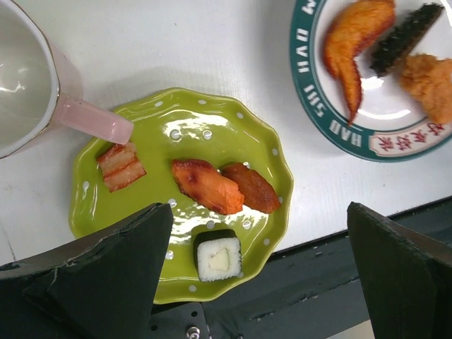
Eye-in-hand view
### You're trying to reach the green plate seen at (195, 125). Move left or right?
left

### how far do the fingers have to go forward to get to the green plate seen at (195, 125)
Report lengths in mm. Roughly is fine. Leave out the unit.
128

### In the direction the gripper is pointing, how far off is the sushi roll seen at (216, 244), in mm? Roughly is fine. Leave out the unit.
46

### The pink mug seen at (18, 84) sideways from the fingers: how far, in mm? Roughly is fine.
left 178

### what's the forward distance to the pink mug seen at (18, 84) from the fingertips along the gripper's pointing direction
Report lengths in mm. Roughly is fine. Leave out the unit.
110

### Relative to the hand, does the sushi roll seen at (216, 244) fall on the left or right?
left

